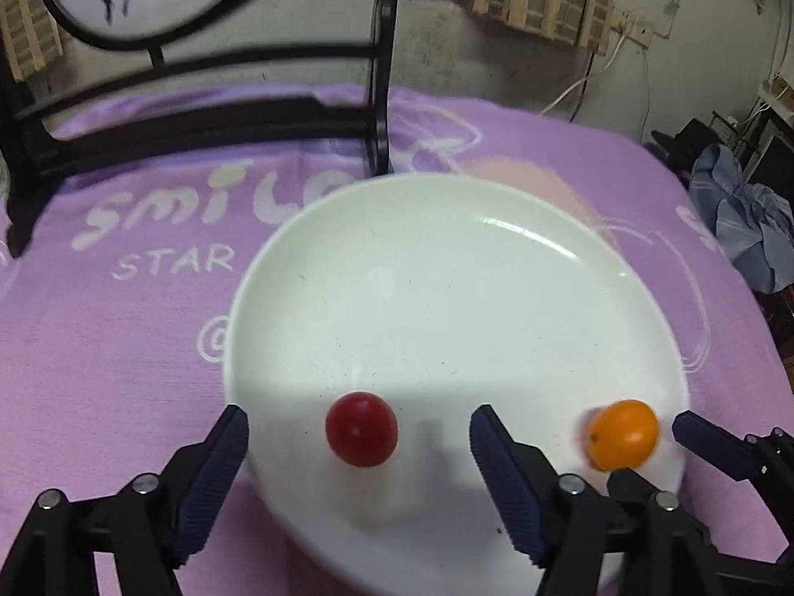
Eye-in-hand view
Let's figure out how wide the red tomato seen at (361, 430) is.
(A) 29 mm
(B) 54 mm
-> (A)
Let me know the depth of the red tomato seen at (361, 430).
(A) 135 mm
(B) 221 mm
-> (A)
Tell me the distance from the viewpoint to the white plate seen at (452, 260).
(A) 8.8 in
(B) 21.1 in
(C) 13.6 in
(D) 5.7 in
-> (A)
